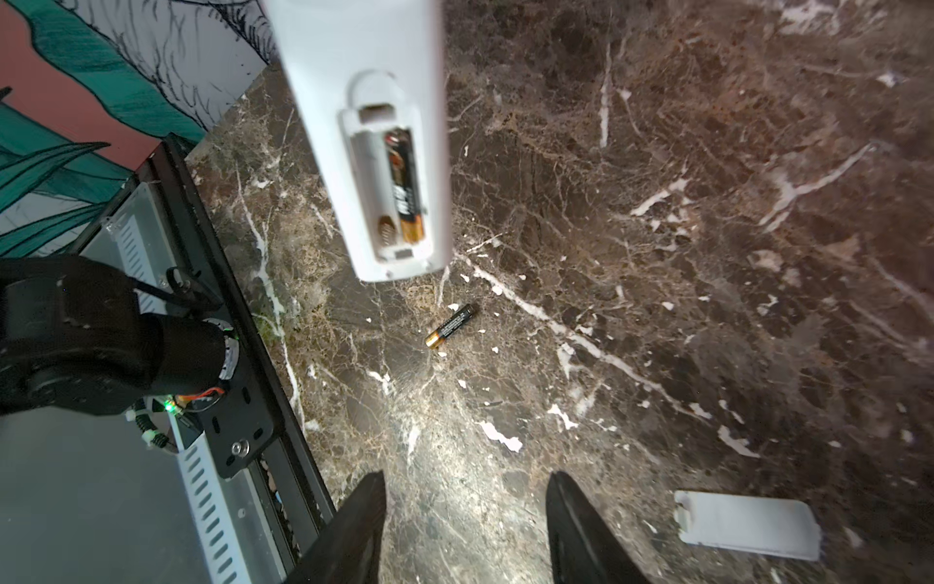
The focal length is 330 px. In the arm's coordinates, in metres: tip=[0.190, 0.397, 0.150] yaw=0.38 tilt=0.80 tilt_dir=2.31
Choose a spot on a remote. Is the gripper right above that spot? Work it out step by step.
Remote: pixel (369, 141)
Going straight down, the gripper lands at: (529, 437)
Error right in the picture ~ -0.028 m
Error up in the picture ~ 0.105 m
Picture right, in the arm's axes = (cos(yaw), sin(yaw)) = (cos(0.38), sin(0.38)) = (0.929, 0.371)
Picture up, in the arm's axes = (-sin(yaw), cos(yaw)) = (-0.371, 0.929)
Move = error right * picture right + error up * picture up = -0.028 * (0.929, 0.371) + 0.105 * (-0.371, 0.929) = (-0.065, 0.087) m
Goal = tip + move = (0.190, 0.397) + (-0.065, 0.087) = (0.125, 0.484) m
Distance to move = sqrt((-0.065)**2 + 0.087**2) = 0.109 m
Lined up (within 0.02 m)? 0.109 >= 0.02, so no
